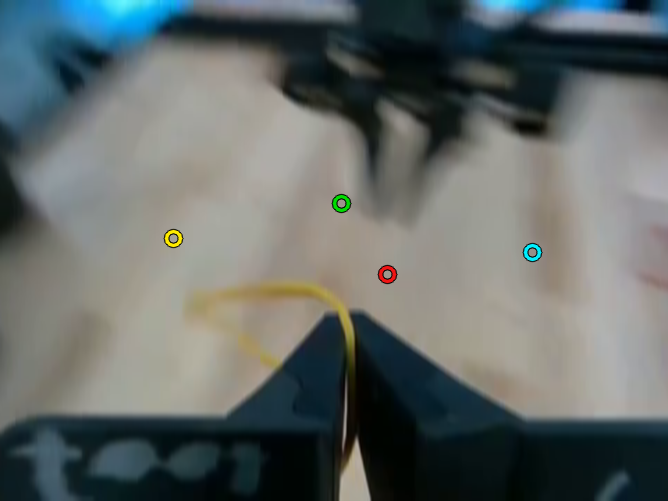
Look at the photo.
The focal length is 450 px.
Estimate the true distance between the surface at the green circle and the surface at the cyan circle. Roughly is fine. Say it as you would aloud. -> One hundred seventy-six millimetres
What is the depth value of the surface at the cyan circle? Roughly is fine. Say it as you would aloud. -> Three hundred ninety-two millimetres
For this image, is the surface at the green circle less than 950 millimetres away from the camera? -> Yes
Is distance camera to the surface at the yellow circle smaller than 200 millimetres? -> No
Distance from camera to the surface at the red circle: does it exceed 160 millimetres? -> Yes
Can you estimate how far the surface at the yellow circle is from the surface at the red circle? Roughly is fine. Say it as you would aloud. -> Two hundred five millimetres
